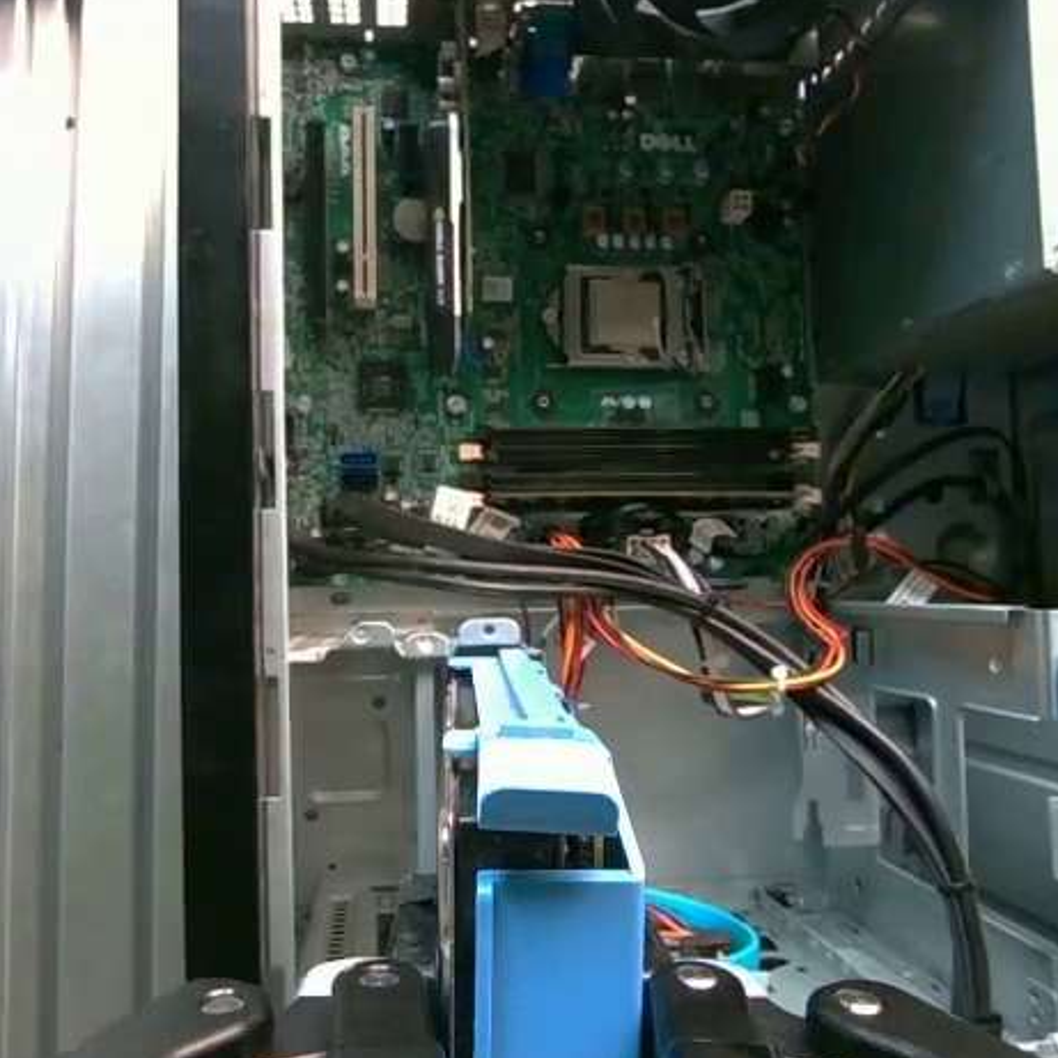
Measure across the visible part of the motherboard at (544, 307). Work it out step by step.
Real size ≈ 19.7 cm
Edge pixels: (538, 518), (551, 91)
Apparent size = √((551 - 538)² + (518 - 91)²) = 427 px
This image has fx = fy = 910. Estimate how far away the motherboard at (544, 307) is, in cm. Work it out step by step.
Depth = focal length · real size / apparent size = 910 · 19.7 / 427 = 42.0 cm
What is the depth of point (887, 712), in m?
0.357
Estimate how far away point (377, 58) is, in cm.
40.3
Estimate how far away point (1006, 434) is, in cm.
43.3
